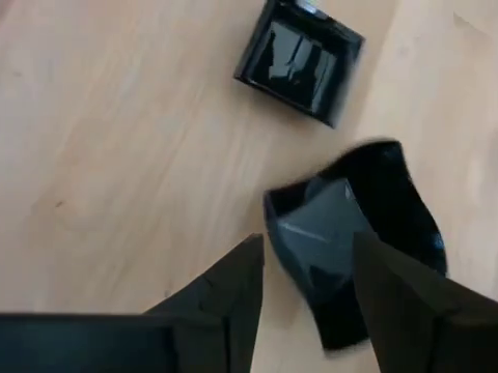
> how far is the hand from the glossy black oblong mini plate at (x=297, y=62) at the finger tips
~118 mm
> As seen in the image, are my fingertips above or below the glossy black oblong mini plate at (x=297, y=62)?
below
